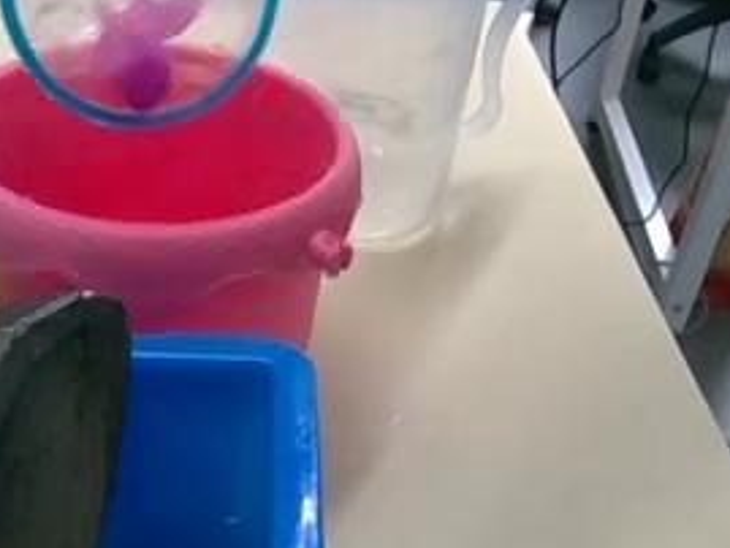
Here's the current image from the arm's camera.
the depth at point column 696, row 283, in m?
1.447m
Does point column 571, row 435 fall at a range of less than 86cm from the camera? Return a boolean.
true
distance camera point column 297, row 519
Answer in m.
0.204m
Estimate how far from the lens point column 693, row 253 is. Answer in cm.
141.9cm
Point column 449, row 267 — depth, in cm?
43.0cm
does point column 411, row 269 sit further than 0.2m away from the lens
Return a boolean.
true
